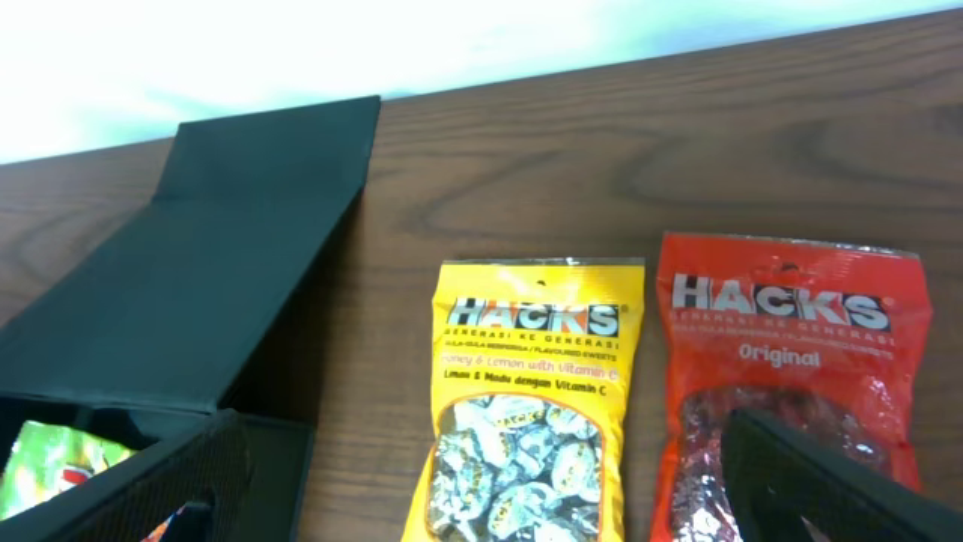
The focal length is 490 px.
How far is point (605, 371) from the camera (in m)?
0.23
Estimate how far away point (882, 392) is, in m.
0.20
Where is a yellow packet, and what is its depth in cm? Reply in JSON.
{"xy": [536, 316], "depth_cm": 25.4}
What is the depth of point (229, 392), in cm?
22.8
